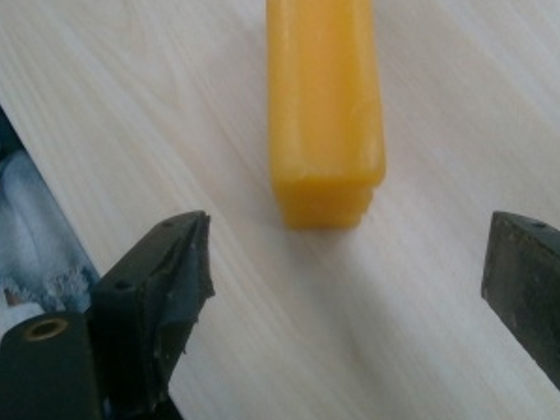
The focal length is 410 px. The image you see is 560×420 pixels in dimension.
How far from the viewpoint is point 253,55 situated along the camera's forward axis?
18.6 centimetres

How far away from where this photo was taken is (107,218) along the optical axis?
0.172 meters

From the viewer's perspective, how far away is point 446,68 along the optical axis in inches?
7.11

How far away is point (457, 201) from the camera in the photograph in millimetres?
167

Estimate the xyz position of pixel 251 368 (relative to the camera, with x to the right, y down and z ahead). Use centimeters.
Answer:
(-1.0, 6.1, 15.7)

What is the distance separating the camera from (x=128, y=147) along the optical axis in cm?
17.8

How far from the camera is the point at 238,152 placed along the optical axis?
17.6 centimetres

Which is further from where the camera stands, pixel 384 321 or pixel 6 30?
pixel 6 30

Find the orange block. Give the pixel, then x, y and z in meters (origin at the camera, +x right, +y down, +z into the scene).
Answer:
[324,105], at (0.012, -0.027, 0.106)

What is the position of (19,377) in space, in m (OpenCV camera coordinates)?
(-0.034, 0.022, 0.056)

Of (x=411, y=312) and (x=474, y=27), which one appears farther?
(x=474, y=27)

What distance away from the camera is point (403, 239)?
0.165 meters

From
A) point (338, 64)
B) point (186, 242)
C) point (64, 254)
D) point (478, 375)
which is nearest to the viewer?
point (186, 242)

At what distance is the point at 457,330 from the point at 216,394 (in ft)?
0.316

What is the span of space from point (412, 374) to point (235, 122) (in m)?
0.126

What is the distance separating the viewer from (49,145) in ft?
0.591

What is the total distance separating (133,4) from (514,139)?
184 mm

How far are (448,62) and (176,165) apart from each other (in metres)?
0.130
